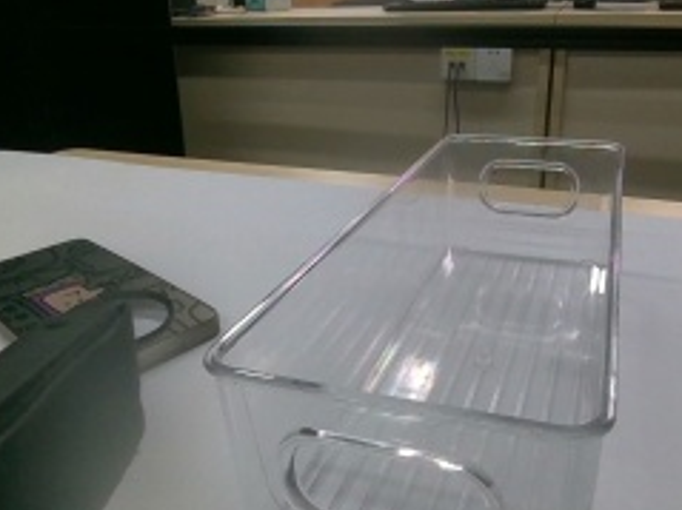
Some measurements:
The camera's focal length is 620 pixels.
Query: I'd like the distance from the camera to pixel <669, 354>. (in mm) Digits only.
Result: 271
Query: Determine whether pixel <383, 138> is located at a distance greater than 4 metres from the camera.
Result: No
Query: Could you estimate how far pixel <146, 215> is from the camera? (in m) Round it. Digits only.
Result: 0.48
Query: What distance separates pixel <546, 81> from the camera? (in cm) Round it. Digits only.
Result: 145
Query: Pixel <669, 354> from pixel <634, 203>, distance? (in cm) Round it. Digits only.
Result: 28
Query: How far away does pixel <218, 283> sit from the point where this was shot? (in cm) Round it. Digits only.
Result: 37
